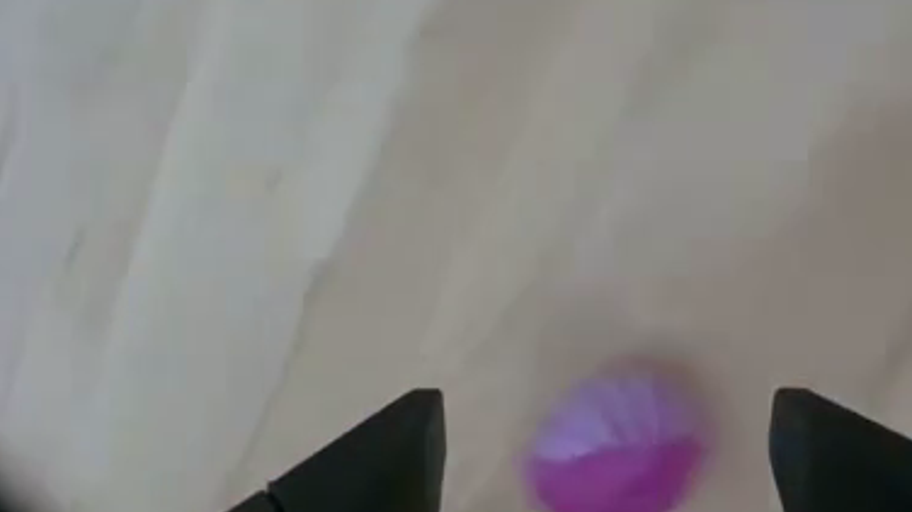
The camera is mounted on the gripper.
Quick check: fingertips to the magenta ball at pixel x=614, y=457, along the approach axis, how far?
It's 10.0 cm.
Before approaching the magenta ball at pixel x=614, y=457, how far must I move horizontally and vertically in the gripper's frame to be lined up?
Shift 1.0 cm right and 6.6 cm down.
